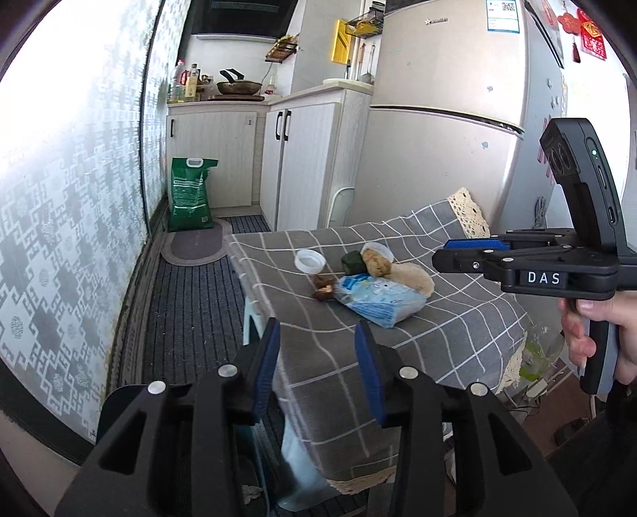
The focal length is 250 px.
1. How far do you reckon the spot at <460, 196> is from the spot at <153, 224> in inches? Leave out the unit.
48.2
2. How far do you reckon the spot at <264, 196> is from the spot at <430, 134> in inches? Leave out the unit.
44.5
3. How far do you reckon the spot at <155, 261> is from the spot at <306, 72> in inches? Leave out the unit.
52.3
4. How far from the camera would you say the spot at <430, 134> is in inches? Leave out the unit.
14.6
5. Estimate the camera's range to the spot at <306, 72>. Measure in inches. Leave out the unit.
44.8
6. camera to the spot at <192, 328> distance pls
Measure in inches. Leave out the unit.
27.3
